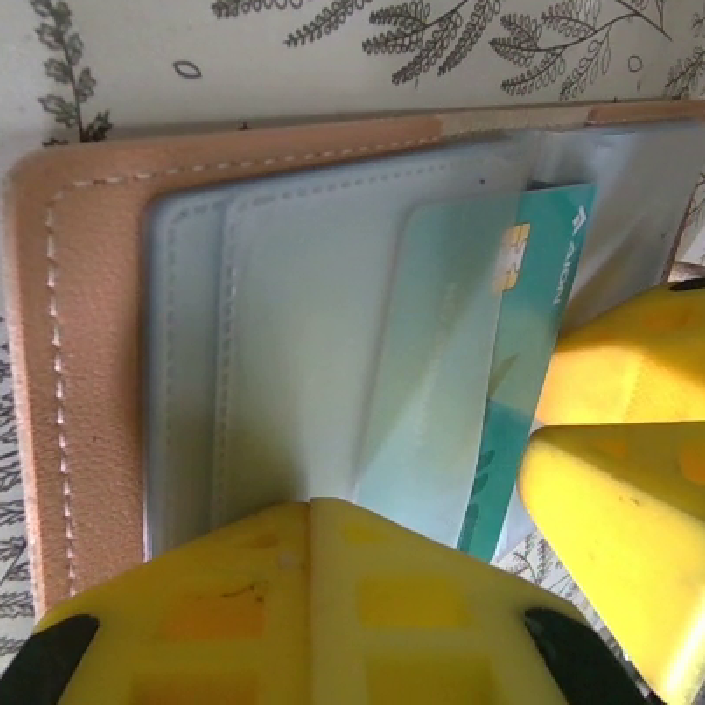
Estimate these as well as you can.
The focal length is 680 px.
Would the wallet @ (100, 216) appear on the right or left if this photo were shown unmirrored?
a) right
b) left

b

Which one, the wallet @ (100, 216) or the teal credit card @ (546, 237), is not the rightmost of the two?
a) the wallet
b) the teal credit card

a

Towing the wallet @ (100, 216) and the teal credit card @ (546, 237) away from the lens together, is the wallet @ (100, 216) the trailing one?
a) yes
b) no

a

Suppose the teal credit card @ (546, 237) gets flicked horizontally so it crosses the whole picture before leaving. Does it go left or right?
a) right
b) left

b

